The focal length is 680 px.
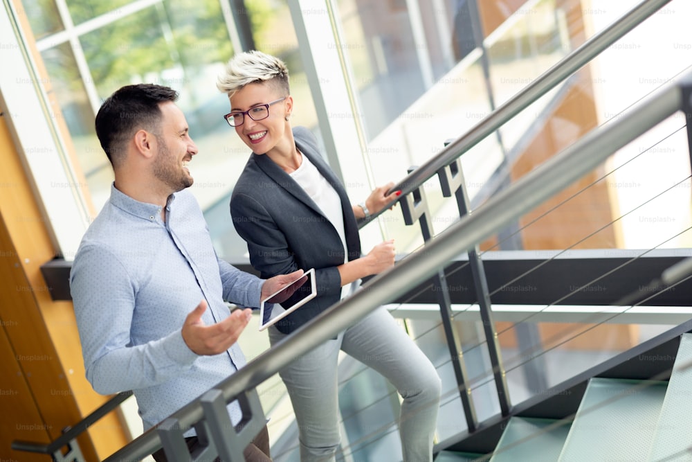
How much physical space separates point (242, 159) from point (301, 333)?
3.27 metres

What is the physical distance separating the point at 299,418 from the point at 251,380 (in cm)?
81

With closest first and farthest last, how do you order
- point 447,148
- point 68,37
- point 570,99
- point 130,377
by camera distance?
point 130,377 < point 447,148 < point 570,99 < point 68,37

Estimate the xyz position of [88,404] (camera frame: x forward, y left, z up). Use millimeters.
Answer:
(3197, 1204, -812)

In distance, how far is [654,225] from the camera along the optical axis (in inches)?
116

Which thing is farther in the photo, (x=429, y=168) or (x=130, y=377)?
(x=429, y=168)

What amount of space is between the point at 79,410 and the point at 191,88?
208 cm

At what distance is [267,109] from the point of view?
76.0 inches

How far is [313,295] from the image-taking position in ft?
5.71

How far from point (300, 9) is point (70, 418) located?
83.5 inches

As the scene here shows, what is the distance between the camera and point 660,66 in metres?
2.79

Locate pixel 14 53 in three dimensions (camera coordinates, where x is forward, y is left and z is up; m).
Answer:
(3.07, 1.49, 0.80)

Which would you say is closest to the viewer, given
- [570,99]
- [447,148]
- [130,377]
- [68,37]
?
[130,377]

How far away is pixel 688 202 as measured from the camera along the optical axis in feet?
9.44

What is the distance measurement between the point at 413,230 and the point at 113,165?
7.03 feet

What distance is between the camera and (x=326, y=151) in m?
3.07

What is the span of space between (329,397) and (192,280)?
55 cm

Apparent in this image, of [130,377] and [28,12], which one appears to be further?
[28,12]

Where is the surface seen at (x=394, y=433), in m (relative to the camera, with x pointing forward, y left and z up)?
(3.46, -0.25, -1.02)

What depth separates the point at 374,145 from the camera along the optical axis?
3.41m

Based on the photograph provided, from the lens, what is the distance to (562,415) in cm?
223

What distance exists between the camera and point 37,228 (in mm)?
3082
